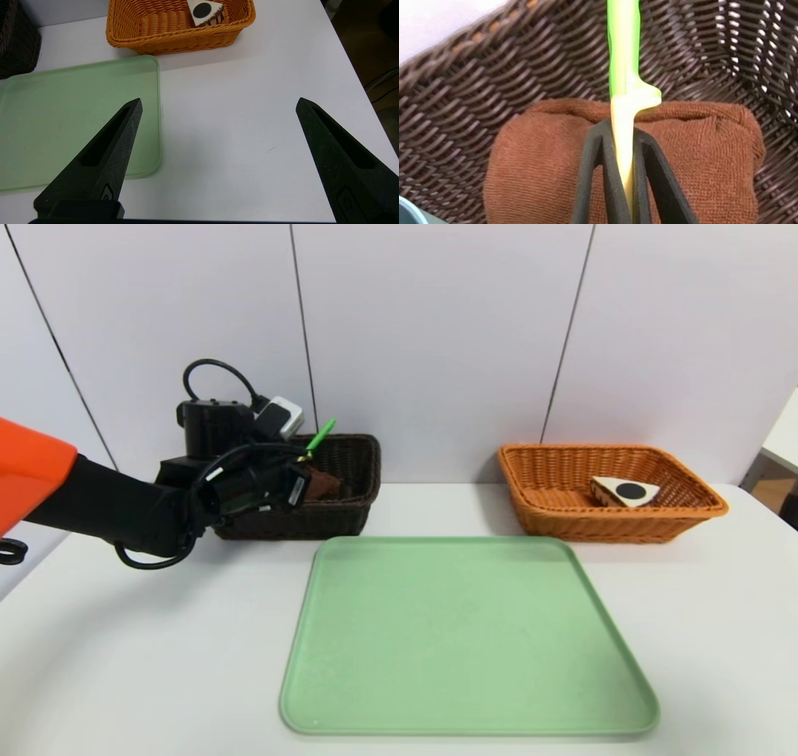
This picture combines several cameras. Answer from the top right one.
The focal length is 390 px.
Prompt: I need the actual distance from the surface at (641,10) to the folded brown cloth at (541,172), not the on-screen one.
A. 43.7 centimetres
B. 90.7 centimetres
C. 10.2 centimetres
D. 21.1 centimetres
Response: C

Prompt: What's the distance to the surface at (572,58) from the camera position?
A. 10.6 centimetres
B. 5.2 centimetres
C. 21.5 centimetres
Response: C

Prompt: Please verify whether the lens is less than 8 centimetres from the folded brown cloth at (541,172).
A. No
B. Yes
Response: A

